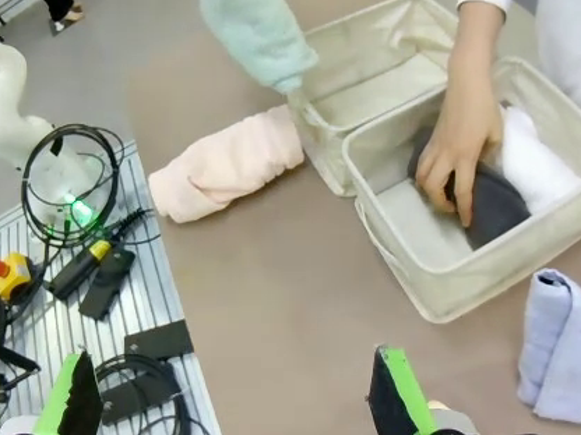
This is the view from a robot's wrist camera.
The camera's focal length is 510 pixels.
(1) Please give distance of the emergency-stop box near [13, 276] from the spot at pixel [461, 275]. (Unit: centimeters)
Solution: 86.9
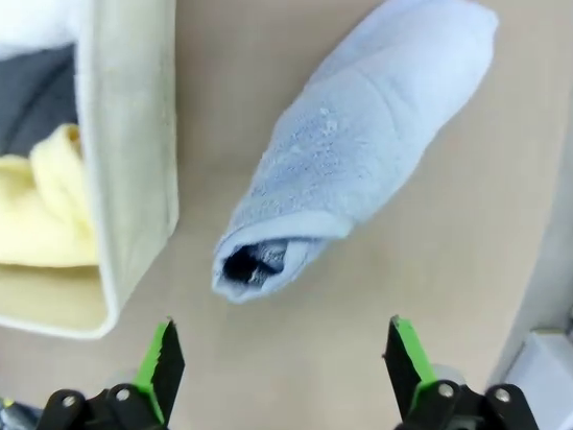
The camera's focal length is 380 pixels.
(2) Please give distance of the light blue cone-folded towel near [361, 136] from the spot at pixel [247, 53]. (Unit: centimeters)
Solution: 16.6
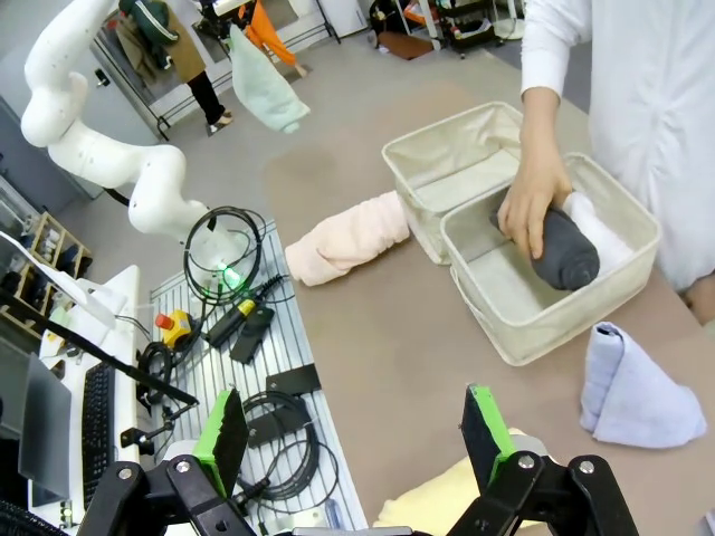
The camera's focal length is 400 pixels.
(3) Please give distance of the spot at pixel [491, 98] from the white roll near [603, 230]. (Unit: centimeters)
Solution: 210.3
